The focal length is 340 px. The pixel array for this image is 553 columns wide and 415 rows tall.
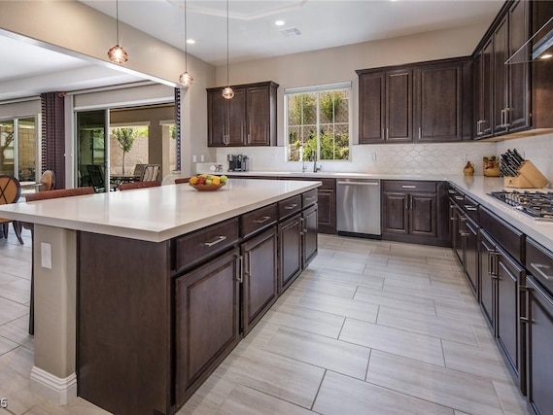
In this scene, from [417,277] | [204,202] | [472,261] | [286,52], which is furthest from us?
[286,52]

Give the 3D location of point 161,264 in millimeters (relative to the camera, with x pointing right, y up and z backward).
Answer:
(-476, -237, -1385)

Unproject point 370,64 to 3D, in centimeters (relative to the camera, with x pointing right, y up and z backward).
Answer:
(146, 223, -535)

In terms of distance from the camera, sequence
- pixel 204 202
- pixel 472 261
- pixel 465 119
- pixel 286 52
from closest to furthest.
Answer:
pixel 204 202 → pixel 472 261 → pixel 465 119 → pixel 286 52

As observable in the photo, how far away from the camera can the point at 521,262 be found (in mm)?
1593

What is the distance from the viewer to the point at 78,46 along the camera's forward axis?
12.5ft

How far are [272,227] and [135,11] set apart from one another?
348 centimetres

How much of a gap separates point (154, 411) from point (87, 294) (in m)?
0.61

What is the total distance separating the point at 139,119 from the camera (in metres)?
10.5

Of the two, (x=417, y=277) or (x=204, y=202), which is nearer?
(x=204, y=202)

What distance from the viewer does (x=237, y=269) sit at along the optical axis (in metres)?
1.95

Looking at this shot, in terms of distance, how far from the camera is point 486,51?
3901 mm

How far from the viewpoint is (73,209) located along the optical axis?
5.70 ft

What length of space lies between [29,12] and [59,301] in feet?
10.6

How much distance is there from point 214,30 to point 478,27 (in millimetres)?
3627

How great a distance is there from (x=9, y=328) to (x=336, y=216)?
13.3 ft

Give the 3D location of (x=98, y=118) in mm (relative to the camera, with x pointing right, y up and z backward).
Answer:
(-4185, 2100, -7809)

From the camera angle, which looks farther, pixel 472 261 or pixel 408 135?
pixel 408 135

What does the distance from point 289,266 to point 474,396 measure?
1573 mm

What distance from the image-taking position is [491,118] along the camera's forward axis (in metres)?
3.72

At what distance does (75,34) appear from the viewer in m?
3.76

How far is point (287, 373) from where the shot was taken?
6.15 ft

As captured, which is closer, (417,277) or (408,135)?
(417,277)
